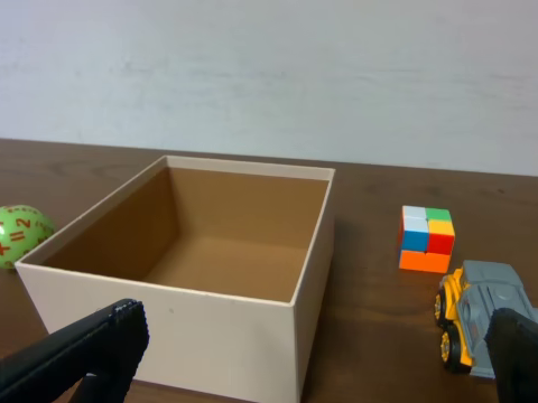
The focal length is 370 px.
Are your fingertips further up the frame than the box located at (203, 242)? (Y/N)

N

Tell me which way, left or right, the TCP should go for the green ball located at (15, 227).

left

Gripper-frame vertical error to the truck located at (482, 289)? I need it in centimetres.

down 9.5 centimetres

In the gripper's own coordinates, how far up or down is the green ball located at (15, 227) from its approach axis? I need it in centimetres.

down 9.9 centimetres

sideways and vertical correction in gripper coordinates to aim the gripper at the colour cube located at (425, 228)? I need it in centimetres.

right 10.8 centimetres, down 10.4 centimetres

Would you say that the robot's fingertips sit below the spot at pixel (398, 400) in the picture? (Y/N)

N

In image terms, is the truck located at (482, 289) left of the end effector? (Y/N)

N

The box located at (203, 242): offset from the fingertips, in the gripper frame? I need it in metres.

left 0.130 metres, down 0.148 metres, forward 0.290 metres

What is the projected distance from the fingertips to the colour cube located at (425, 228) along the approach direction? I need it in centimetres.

around 24.3 centimetres

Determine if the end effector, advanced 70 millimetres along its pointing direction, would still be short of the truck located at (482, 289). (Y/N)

Y

